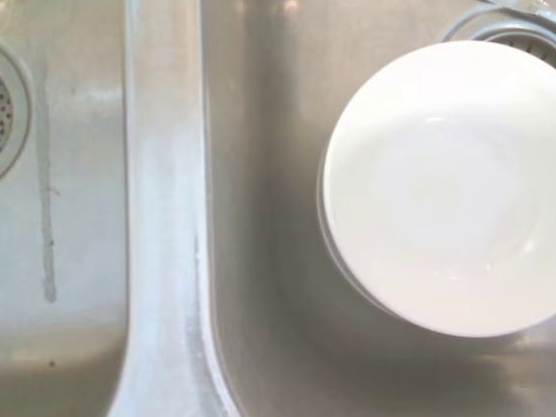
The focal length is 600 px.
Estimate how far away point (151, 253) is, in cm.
21.5
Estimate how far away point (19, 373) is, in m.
0.390
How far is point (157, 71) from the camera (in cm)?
21.4
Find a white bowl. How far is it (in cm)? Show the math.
Position in the image: (468, 186)
Opposite edges: (419, 326), (522, 52)
Apparent size = √((522 − 419)² + (326 − 52)²) = 293 px
Actual size ≈ 14.8 cm
Depth = focal length × actual size / apparent size = 600 × 14.8 / 293 = 30.3 cm
